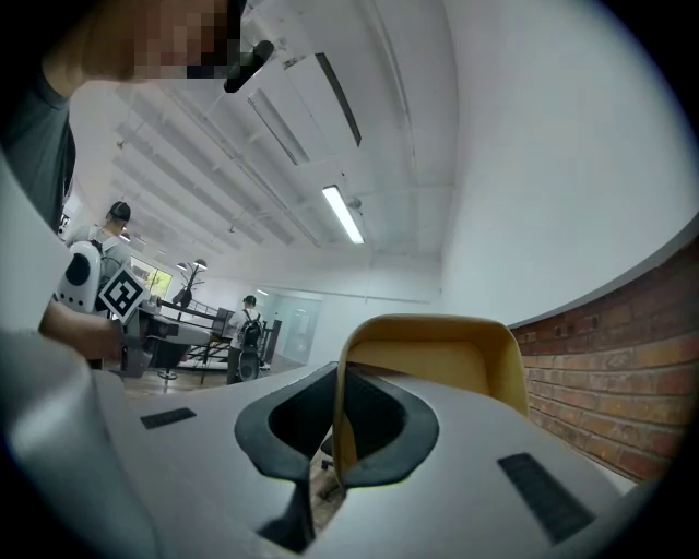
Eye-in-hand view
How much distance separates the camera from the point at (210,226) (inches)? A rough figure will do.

160 in

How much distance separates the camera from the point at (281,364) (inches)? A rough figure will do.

144 in

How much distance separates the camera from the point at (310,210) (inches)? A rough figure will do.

124 in

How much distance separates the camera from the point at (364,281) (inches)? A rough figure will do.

138 in

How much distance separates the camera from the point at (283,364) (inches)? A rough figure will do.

144 in

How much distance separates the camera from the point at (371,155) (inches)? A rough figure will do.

71 in

